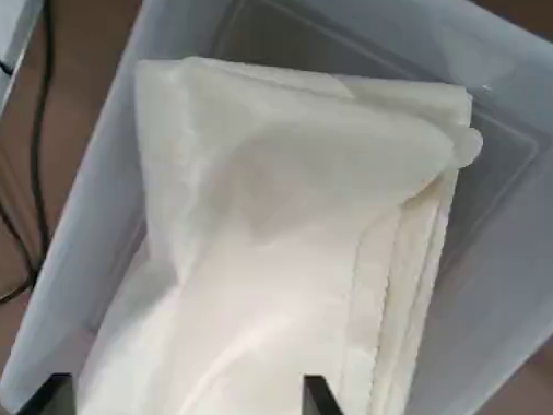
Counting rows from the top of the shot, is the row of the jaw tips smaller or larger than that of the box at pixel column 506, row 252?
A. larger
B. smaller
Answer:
A
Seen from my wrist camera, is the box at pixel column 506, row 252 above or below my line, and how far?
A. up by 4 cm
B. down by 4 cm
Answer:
A
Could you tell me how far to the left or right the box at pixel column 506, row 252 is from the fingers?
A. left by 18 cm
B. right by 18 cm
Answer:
B
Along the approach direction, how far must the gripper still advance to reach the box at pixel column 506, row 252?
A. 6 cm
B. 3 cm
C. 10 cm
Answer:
C
